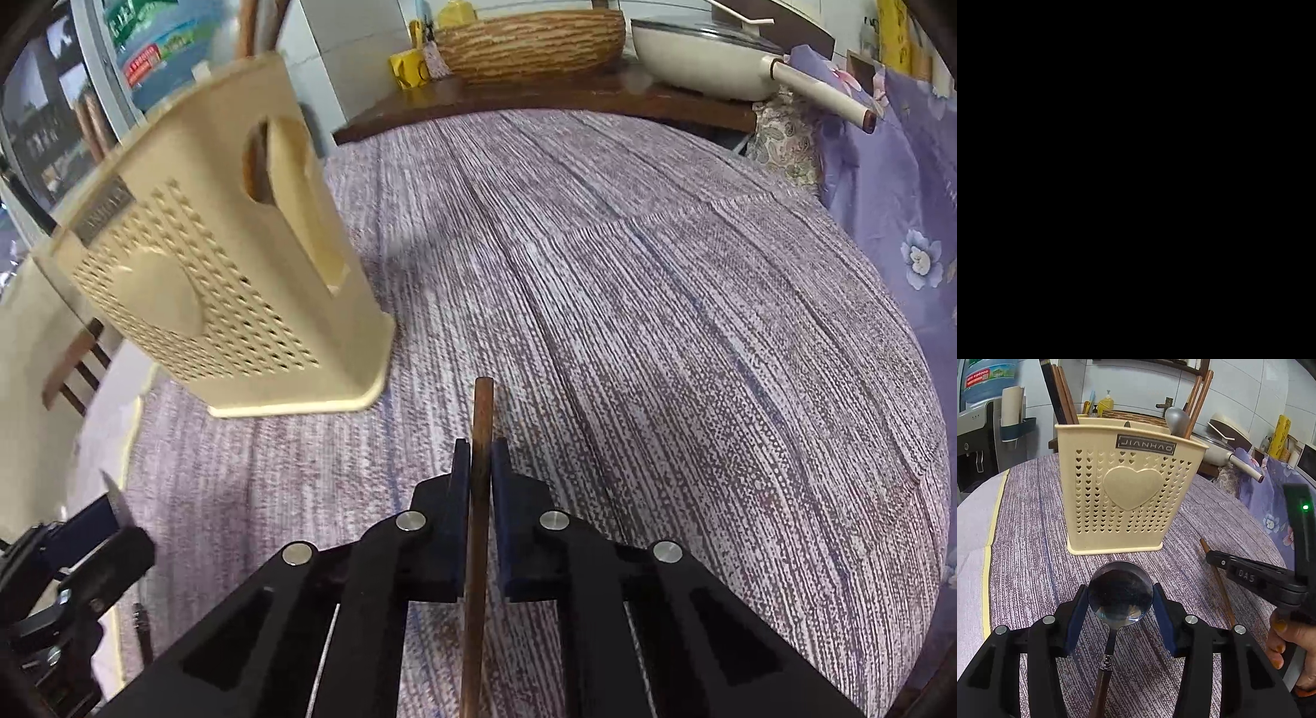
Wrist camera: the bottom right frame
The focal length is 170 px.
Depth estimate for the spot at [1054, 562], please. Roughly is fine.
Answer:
7 inches or so.
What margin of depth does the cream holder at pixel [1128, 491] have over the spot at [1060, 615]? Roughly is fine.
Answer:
About 3 inches further away.
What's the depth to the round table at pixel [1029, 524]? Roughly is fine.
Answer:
Looks like 9 inches.
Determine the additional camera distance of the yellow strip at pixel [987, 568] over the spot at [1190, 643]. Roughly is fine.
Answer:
It's 3 inches farther away.
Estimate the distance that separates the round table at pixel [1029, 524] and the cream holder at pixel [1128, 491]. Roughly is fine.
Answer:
Looks like 7 inches.
